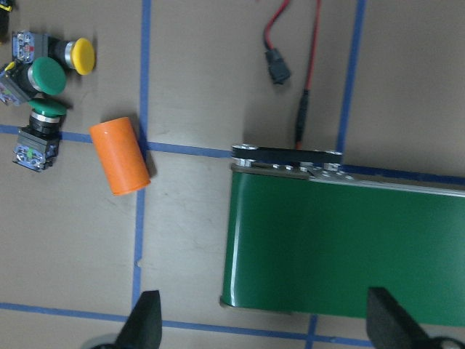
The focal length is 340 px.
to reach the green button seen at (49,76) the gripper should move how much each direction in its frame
Left 20.7 centimetres, then up 13.8 centimetres, then forward 20.5 centimetres
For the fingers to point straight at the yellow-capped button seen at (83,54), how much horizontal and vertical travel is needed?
Left 17.8 centimetres, then up 16.5 centimetres
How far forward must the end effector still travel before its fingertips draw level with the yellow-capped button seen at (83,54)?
About 22.4 centimetres
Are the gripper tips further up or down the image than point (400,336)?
Up
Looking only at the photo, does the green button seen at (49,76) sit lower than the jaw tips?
No
